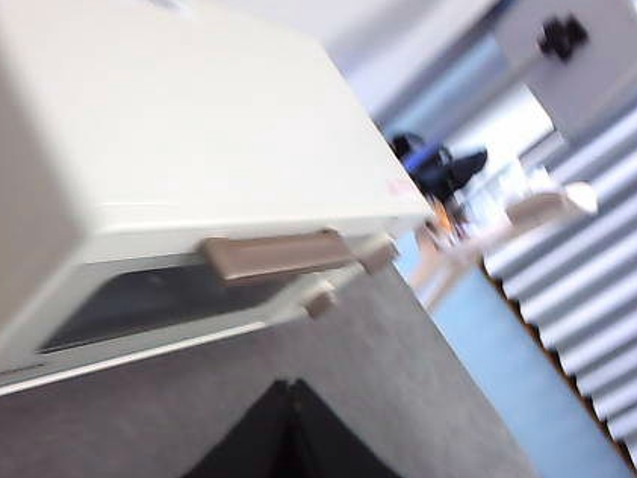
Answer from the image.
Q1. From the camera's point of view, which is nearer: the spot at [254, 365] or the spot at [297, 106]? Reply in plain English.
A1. In the comparison between the spot at [254, 365] and the spot at [297, 106], the closer to the camera is the spot at [297, 106].

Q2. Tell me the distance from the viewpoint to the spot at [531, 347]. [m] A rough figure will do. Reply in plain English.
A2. From the viewpoint of this photo, the spot at [531, 347] is 3.3 m away.

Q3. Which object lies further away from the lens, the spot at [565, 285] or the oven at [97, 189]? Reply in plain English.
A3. Out of the spot at [565, 285] and the oven at [97, 189], the one further from the camera is the spot at [565, 285].

